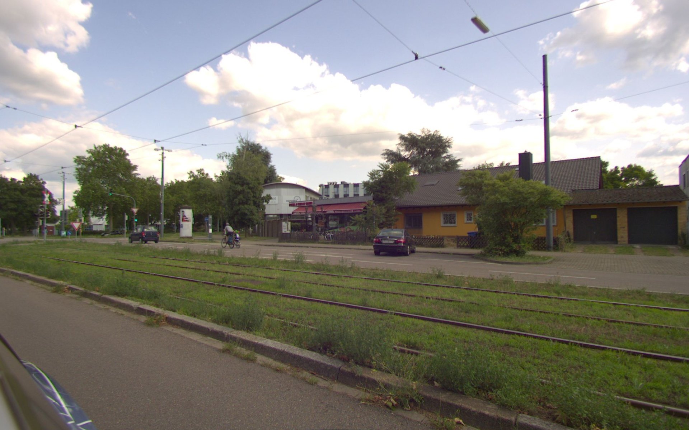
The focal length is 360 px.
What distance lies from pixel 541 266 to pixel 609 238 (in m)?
13.2

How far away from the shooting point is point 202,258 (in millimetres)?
16221

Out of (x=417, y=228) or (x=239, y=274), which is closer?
(x=239, y=274)

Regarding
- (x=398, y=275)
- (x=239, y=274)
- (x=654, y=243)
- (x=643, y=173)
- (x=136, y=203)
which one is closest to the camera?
(x=398, y=275)

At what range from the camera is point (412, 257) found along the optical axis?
61.4ft

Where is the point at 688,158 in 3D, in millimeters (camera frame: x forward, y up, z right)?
(38448, 5752, 37554)

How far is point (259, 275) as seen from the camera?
10871 mm

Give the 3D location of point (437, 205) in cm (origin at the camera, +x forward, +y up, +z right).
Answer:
(3188, 76, 879)

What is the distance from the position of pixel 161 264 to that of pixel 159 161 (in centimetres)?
3231

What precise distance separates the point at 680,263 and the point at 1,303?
21651mm

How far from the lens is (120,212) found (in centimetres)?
7502

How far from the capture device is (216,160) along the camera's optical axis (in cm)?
4829

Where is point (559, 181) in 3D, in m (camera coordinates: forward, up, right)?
(29.70, 2.63, 18.28)

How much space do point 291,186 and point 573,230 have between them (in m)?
51.4

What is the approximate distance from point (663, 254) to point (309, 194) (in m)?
59.9

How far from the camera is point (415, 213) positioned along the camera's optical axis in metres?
34.4

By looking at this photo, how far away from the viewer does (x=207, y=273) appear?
11353 millimetres

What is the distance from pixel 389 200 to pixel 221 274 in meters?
22.1

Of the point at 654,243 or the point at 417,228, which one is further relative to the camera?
the point at 417,228

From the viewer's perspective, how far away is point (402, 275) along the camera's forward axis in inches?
400

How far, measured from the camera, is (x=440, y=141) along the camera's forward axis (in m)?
58.8

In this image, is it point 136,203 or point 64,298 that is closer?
point 64,298

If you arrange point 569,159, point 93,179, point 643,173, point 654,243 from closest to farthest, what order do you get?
1. point 654,243
2. point 569,159
3. point 643,173
4. point 93,179
